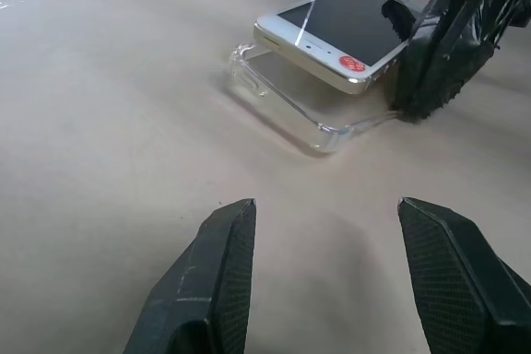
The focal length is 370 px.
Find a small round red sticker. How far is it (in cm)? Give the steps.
Pixel: (351, 64)
Edges: (340, 58), (365, 70)
Apparent size = √((365 − 340)² + (70 − 58)²) = 28 px
Physical size ≈ 1.2 cm
Depth = focal length × physical size / apparent size = 370 × 1.2 / 28 = 15.9 cm
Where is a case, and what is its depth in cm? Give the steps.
Pixel: (261, 77)
Edges: (230, 80), (377, 124)
Apparent size = √((377 − 230)² + (124 − 80)²) = 153 px
Physical size ≈ 7.2 cm
Depth = focal length × physical size / apparent size = 370 × 7.2 / 153 = 17.4 cm
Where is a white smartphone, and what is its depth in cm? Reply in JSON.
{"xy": [336, 34], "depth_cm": 16.2}
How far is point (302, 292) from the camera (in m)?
0.109
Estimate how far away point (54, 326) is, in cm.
9.4
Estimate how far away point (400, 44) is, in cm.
16.6
